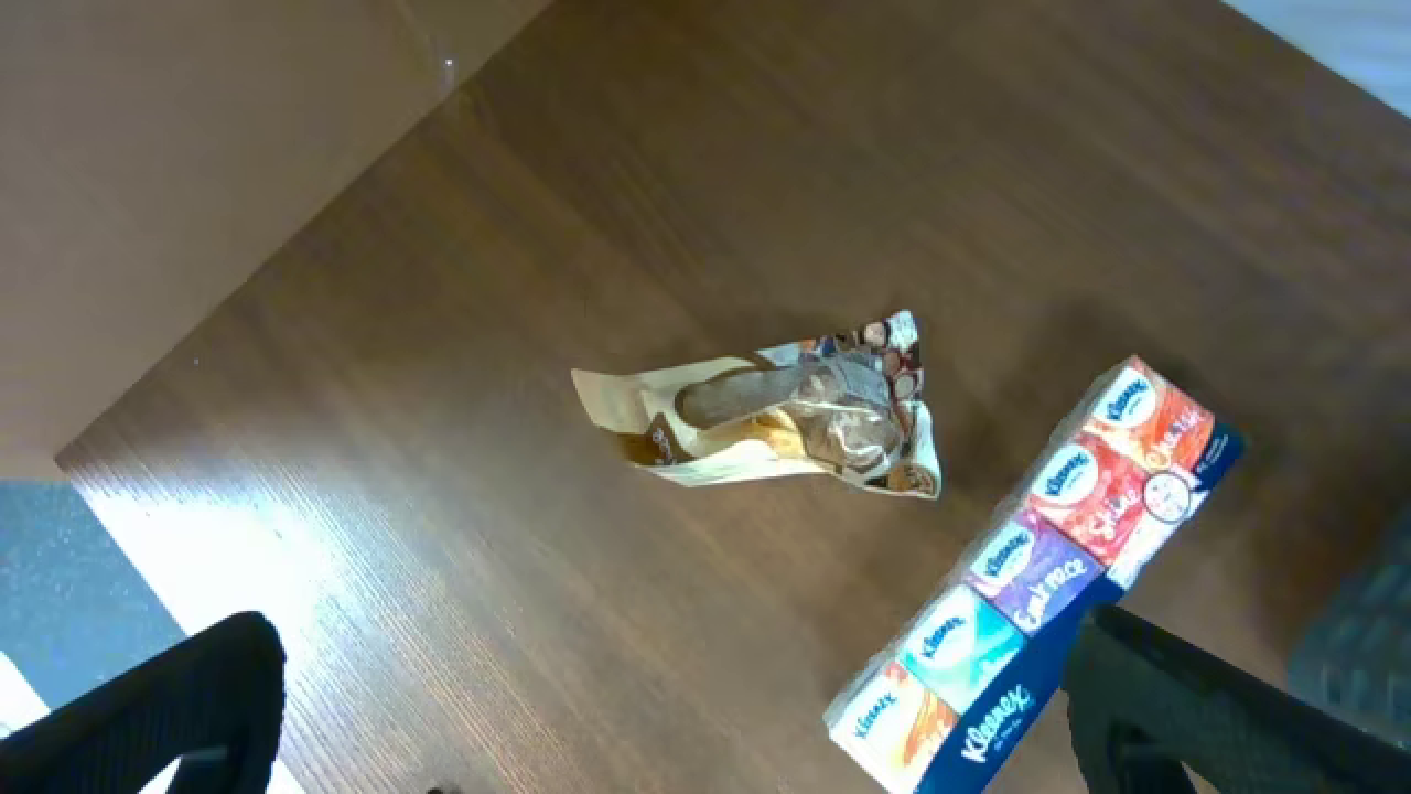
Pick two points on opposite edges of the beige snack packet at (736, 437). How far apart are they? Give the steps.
True span ≈ 17.3 cm
Endpoints: (629, 457), (922, 403)
Span in pixels = √((922 - 629)² + (457 - 403)²) = 298 px
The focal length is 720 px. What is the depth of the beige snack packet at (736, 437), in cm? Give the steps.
Depth = focal length × true span / span in pixels = 720 × 17.3 / 298 = 41.8 cm
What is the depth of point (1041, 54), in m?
0.507
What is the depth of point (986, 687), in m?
0.360
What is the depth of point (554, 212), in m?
0.509
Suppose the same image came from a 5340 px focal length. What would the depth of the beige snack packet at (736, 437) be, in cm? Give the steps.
Depth = focal length × true span / span in pixels = 5340 × 17.3 / 298 = 310.0 cm
